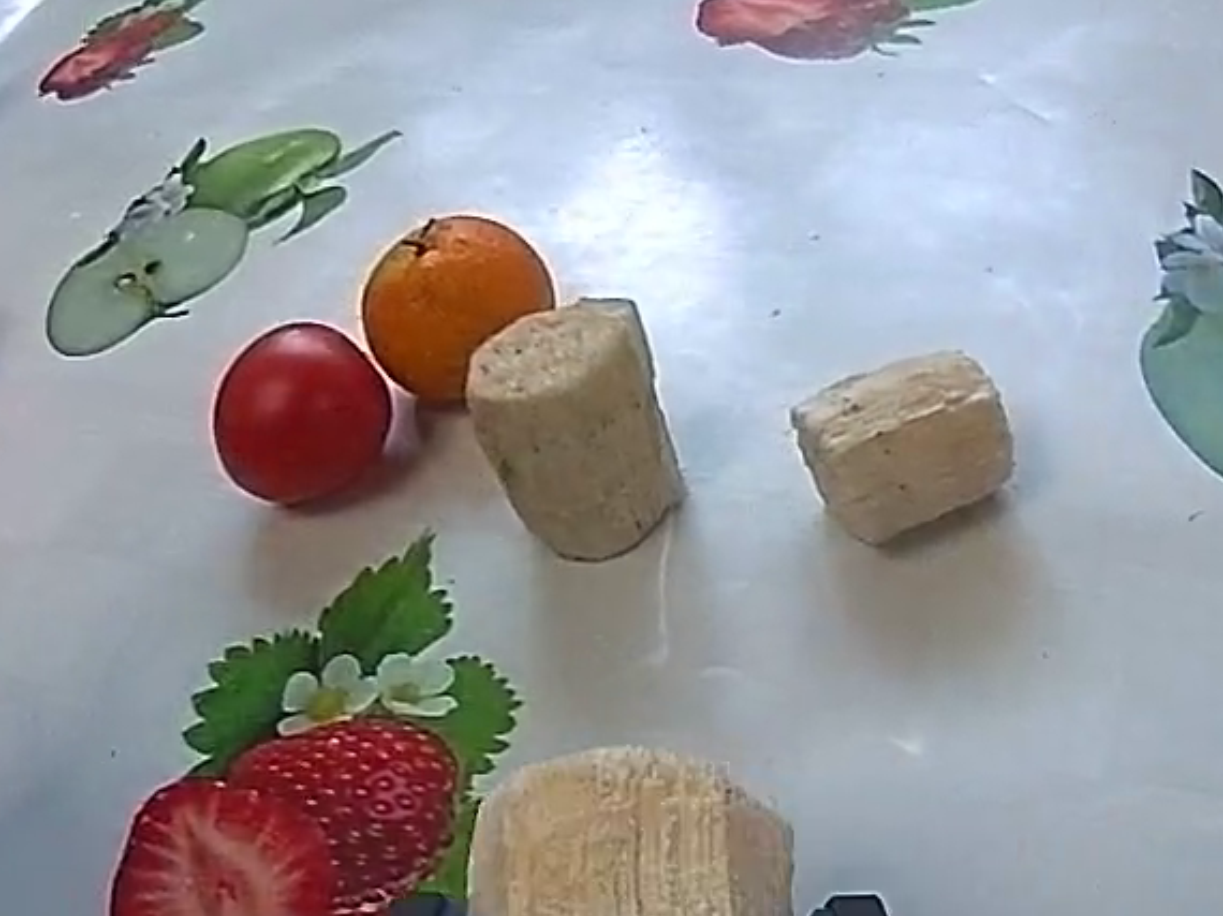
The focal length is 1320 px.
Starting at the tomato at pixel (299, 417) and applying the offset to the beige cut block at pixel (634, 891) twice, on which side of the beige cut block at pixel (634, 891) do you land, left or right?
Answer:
right
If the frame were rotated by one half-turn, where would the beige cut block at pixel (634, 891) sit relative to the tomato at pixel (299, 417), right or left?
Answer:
left
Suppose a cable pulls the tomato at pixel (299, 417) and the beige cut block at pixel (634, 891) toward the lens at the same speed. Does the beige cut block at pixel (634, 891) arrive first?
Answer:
yes
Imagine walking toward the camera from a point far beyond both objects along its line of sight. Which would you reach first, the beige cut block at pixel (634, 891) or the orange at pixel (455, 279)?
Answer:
the orange
